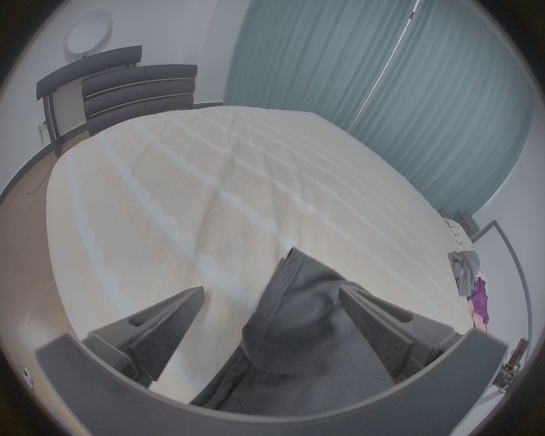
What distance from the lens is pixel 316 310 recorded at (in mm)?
124

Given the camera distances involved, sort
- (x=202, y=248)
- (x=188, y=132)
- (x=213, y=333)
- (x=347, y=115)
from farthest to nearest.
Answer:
1. (x=347, y=115)
2. (x=188, y=132)
3. (x=202, y=248)
4. (x=213, y=333)

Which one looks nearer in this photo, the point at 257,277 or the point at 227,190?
the point at 257,277

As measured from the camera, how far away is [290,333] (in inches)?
4.10

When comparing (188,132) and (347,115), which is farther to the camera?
(347,115)

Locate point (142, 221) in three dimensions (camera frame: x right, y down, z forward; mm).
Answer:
(-132, 4, 120)

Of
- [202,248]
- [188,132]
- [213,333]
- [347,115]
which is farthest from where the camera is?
[347,115]

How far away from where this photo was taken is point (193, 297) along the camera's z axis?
81 mm

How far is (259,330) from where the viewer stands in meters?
0.102

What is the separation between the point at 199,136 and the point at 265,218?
22.2cm

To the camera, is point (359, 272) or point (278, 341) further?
point (359, 272)

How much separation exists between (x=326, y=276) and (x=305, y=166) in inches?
8.96

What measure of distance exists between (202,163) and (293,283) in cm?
20.3

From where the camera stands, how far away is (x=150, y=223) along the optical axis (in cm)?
12.2

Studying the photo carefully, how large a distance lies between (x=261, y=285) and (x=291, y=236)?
6.9 cm

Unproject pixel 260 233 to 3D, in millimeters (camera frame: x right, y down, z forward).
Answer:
(-13, 17, 161)

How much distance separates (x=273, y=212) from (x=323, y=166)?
220 millimetres

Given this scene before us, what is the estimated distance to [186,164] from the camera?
7.39 inches

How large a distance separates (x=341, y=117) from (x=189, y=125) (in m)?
1.389

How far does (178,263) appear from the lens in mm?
113

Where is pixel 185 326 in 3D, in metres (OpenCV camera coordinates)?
(-0.051, 0.064, 0.066)

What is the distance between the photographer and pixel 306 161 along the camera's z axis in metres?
0.317

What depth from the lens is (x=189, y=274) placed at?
11.1cm
